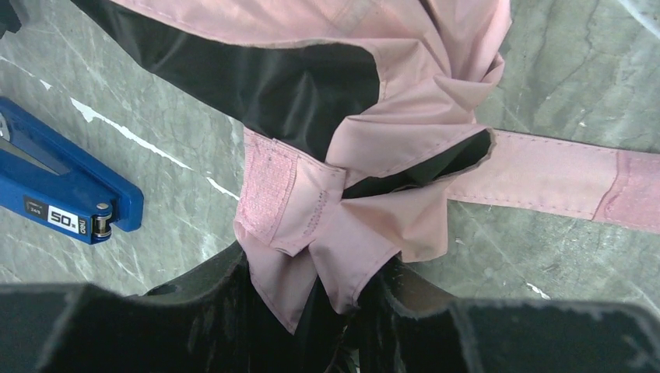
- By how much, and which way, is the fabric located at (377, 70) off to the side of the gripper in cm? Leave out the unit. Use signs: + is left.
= -1.7
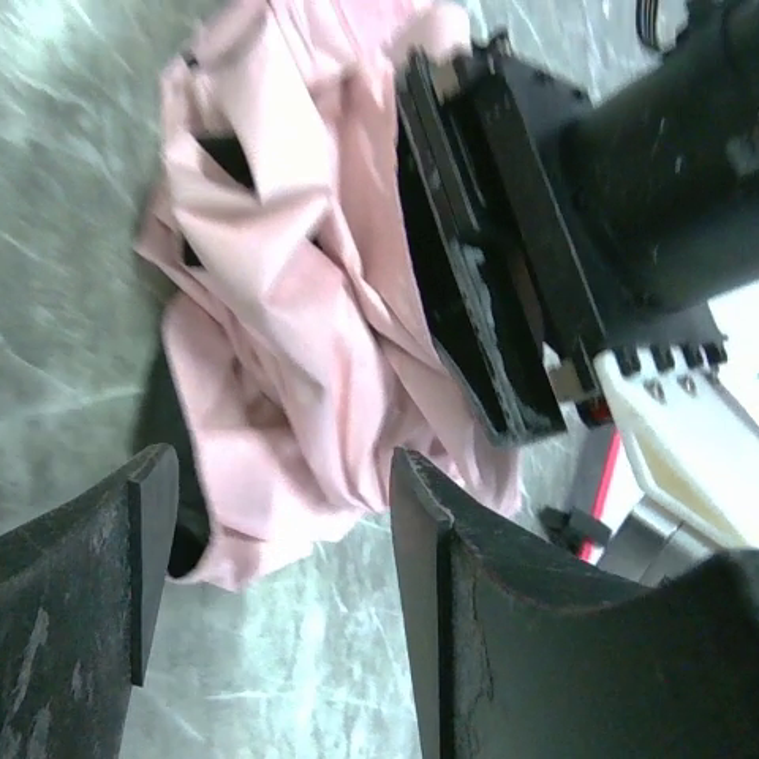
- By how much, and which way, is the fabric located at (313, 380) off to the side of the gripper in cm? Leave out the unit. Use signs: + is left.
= -0.7
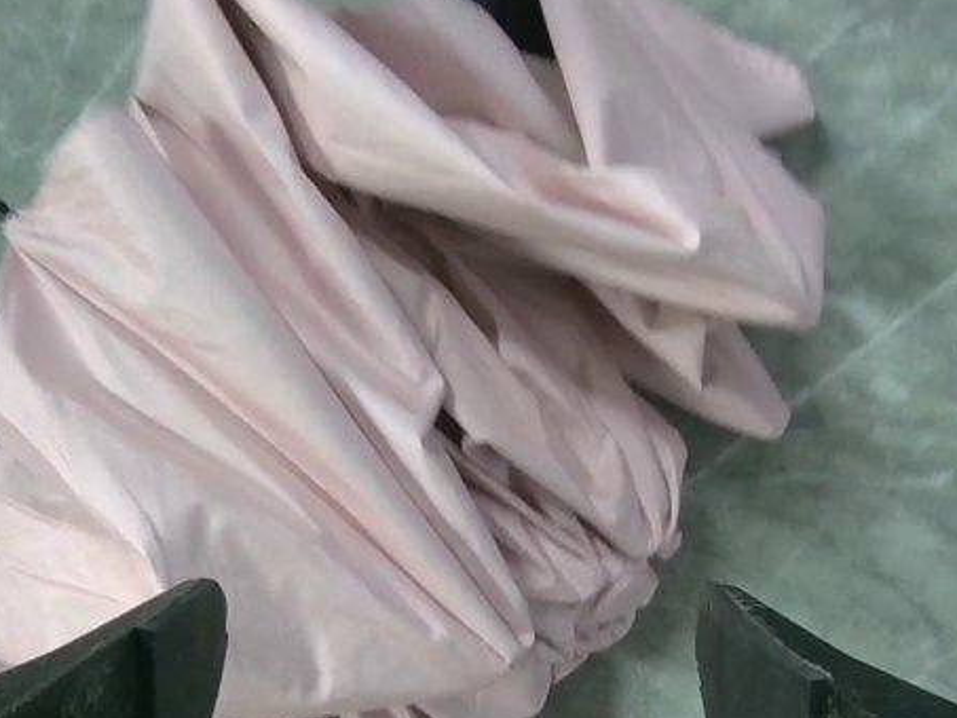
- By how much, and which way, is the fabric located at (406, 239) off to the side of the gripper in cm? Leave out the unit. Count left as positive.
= 1.6
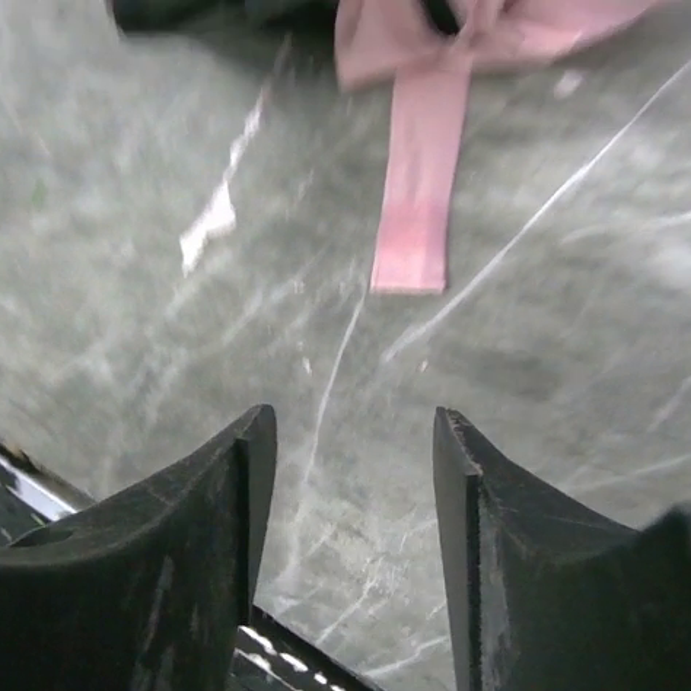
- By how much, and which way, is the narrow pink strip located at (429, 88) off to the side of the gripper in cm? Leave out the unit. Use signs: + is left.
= -2.5
